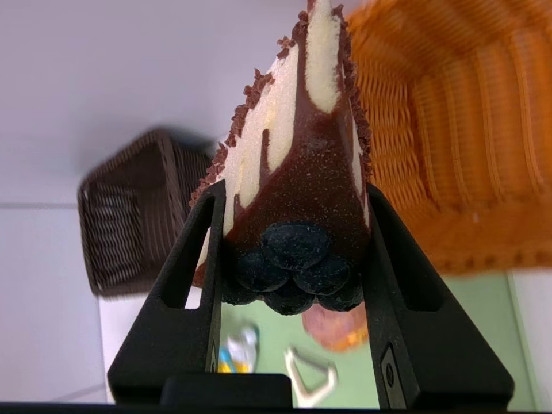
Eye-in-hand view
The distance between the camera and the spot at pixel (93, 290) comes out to five hundred eighty-six millimetres.
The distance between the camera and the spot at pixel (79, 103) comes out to three hundred sixty-five millimetres.
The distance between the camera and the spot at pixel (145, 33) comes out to two hundred seventy-five millimetres.
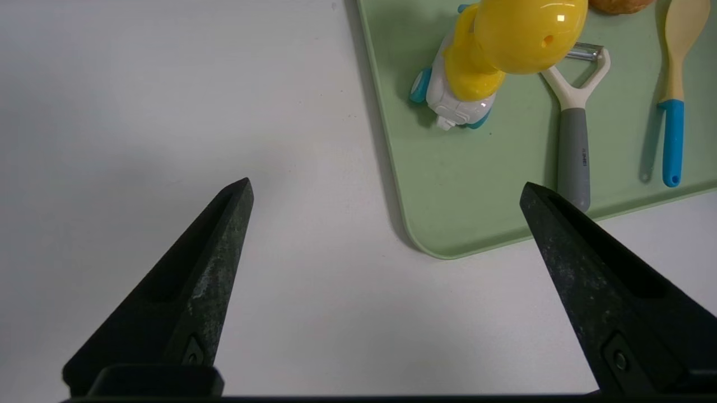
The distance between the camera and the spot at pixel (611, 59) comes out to three hundred eleven millimetres.
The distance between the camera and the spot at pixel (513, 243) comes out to two hundred seventy-six millimetres.
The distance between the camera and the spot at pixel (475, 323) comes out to two hundred eighty-one millimetres.
